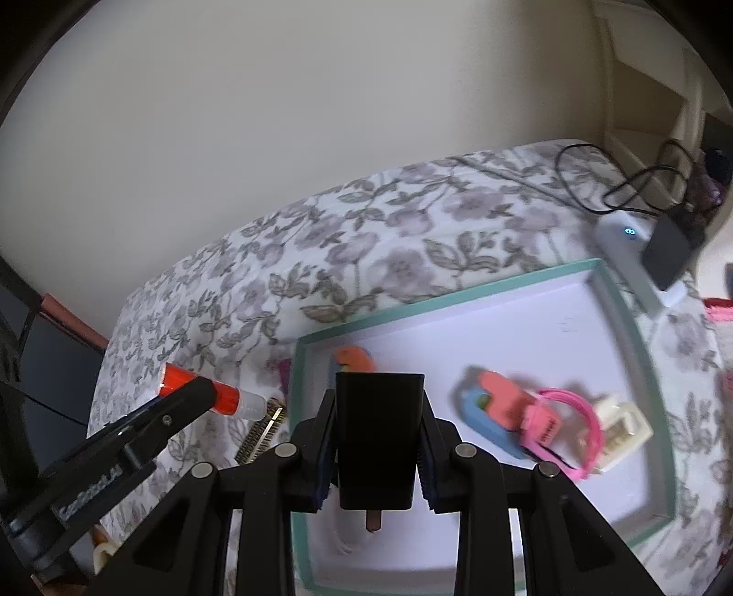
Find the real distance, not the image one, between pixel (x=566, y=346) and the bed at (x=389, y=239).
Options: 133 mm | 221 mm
221 mm
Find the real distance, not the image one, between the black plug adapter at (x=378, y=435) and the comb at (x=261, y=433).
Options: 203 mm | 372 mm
203 mm
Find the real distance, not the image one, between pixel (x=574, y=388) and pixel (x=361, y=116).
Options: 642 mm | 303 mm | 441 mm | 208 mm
441 mm
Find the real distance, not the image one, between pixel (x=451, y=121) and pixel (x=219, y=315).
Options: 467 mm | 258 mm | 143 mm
467 mm
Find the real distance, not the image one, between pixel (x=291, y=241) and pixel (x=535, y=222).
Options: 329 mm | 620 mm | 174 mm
329 mm
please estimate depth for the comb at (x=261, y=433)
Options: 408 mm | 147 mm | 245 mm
245 mm
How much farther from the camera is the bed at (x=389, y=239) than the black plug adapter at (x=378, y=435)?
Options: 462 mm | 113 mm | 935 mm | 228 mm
228 mm
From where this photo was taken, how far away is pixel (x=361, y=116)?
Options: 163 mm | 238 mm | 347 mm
347 mm
